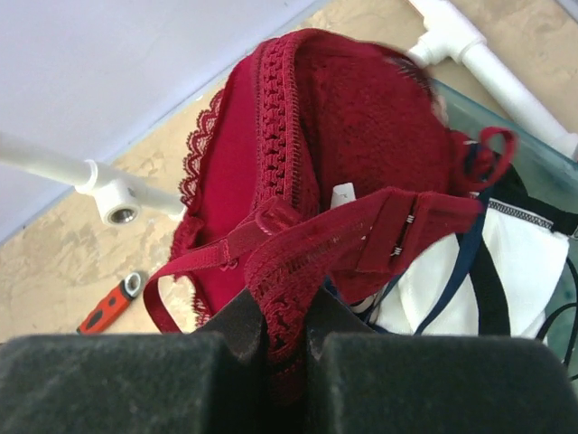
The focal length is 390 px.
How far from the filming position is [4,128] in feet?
1.799

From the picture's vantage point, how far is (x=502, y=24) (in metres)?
0.406

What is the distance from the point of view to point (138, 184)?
404 millimetres

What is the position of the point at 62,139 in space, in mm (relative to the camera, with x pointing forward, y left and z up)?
(599, 346, 118)

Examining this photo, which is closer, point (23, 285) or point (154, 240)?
point (154, 240)

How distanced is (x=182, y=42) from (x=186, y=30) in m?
0.019

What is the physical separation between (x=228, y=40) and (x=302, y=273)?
540 mm

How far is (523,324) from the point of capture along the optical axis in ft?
0.887

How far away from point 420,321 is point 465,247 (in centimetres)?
6.1

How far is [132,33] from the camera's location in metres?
0.495

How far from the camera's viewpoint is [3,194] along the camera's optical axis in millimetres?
654

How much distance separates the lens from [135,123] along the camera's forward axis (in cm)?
61.7

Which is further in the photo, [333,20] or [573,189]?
[333,20]

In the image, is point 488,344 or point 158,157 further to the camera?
point 158,157

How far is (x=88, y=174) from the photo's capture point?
1.190ft

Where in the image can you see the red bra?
(333, 109)

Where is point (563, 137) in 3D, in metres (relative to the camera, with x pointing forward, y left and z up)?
(0.323, -0.228, 0.066)

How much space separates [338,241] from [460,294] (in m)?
0.212
